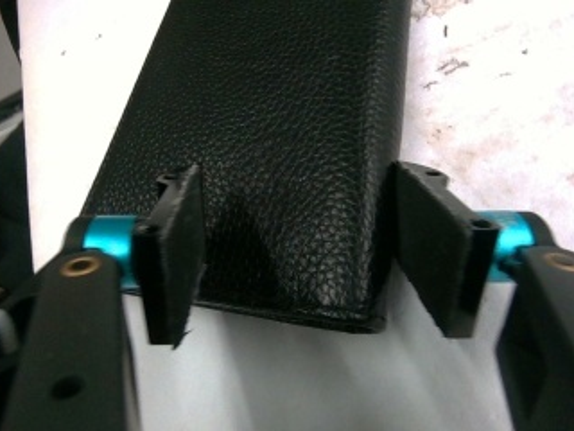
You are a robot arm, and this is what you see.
**Question:** What's the distance to the spot at (232, 36) from the camera position? A rough figure will do.
**Answer:** Roughly 0.13 metres

**Question:** From the camera's point of view, which is nearer: the spot at (463, 74) or the spot at (228, 369)?
**Answer:** The spot at (228, 369)

**Question:** checking depth order, the spot at (359, 185) or the spot at (447, 148) nearer the camera?
**Answer:** The spot at (359, 185)

